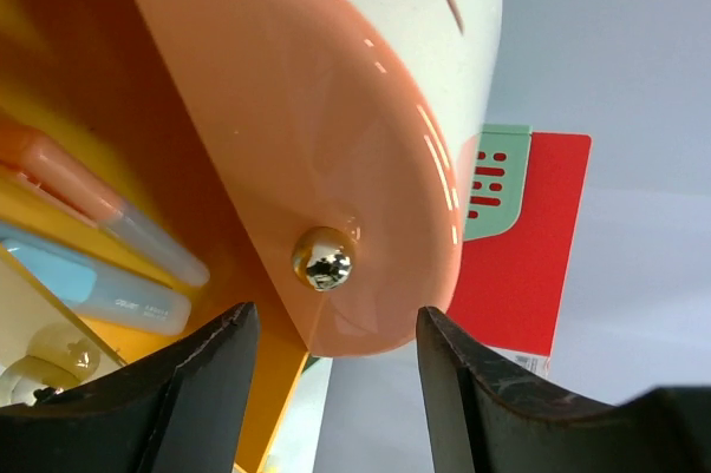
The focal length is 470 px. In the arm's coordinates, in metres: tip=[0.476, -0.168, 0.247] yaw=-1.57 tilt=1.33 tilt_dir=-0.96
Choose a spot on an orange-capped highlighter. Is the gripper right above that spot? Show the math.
Orange-capped highlighter: at (32, 157)
Spot straight below the gripper: (90, 283)
Gap right in the image ≈ -0.015 m
Gap up in the image ≈ 0.049 m
Image right, in the arm's axes = (cos(yaw), sin(yaw)) = (cos(-1.57), sin(-1.57)) = (0.001, -1.000)
Image up, in the arm's axes = (-sin(yaw), cos(yaw)) = (1.000, 0.001)
Move = gap right × image right + gap up × image up = -0.015 × (0.001, -1.000) + 0.049 × (1.000, 0.001) = (0.049, 0.015) m
Target = tip + move = (0.476, -0.168) + (0.049, 0.015) = (0.525, -0.153) m
Length of the move = √(0.049² + 0.015²) = 0.051 m
Lined up (within 0.02 m)? 0.051 ≥ 0.02, so no
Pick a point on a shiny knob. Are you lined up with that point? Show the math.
Shiny knob: at (323, 254)
Spot straight below the gripper: (90, 283)
Gap right in the image ≈ 0.012 m
Gap up in the image ≈ 0.016 m
Image right, in the arm's axes = (cos(yaw), sin(yaw)) = (cos(-1.57), sin(-1.57)) = (0.001, -1.000)
Image up, in the arm's axes = (-sin(yaw), cos(yaw)) = (1.000, 0.001)
Move = gap right × image right + gap up × image up = 0.012 × (0.001, -1.000) + 0.016 × (1.000, 0.001) = (0.016, -0.012) m
Target = tip + move = (0.476, -0.168) + (0.016, -0.012) = (0.492, -0.180) m
Length of the move = √(0.016² + (-0.012)²) = 0.02000 m
Lined up (within 0.02 m)? 0.02000 ≥ 0.02, so no
